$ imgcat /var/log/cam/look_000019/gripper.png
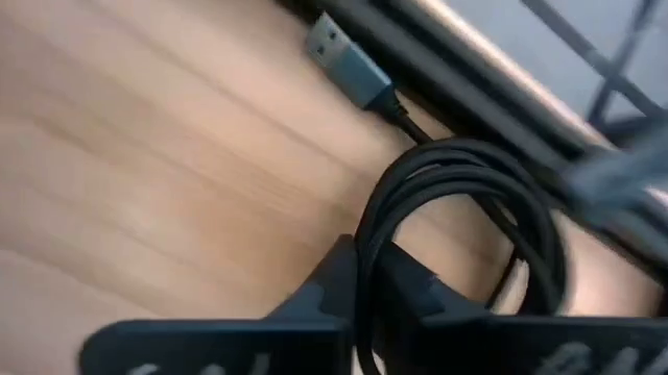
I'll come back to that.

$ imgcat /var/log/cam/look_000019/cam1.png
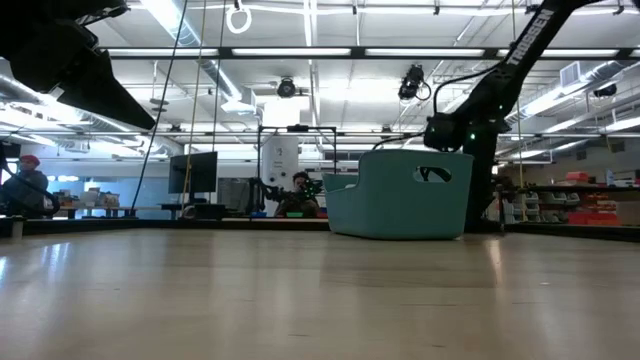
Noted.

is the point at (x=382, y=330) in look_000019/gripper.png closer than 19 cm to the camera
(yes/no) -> Yes
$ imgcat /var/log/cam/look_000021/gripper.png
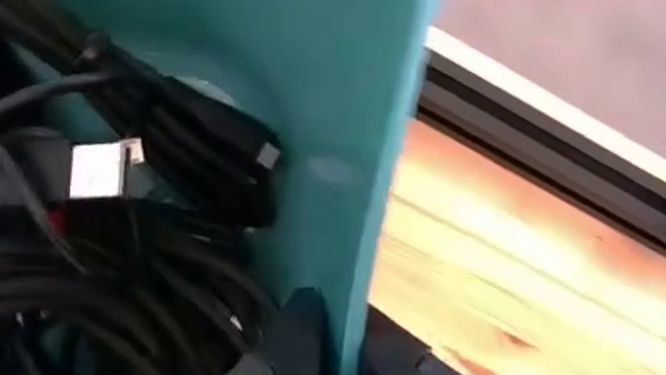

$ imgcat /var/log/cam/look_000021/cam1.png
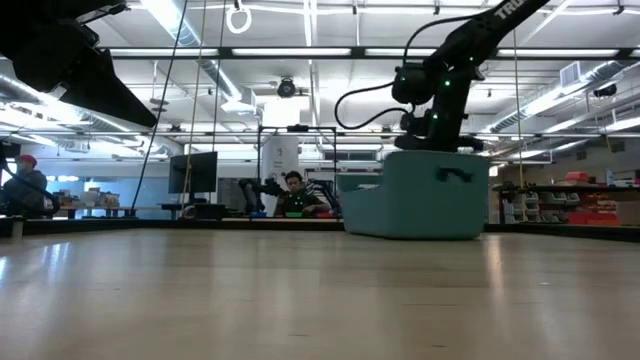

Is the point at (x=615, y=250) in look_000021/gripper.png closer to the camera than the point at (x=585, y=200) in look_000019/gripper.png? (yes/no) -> No
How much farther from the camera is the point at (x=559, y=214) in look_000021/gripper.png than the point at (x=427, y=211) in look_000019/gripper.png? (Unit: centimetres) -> 10.3 cm
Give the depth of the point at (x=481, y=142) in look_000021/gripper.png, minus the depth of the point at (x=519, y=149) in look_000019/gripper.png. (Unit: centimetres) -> 10.6 cm
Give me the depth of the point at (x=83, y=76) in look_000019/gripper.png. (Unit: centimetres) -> About 9.6 cm
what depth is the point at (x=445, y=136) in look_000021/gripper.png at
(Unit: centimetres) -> About 22.0 cm
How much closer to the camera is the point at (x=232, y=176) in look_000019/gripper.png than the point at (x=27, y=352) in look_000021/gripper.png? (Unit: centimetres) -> 2.8 cm
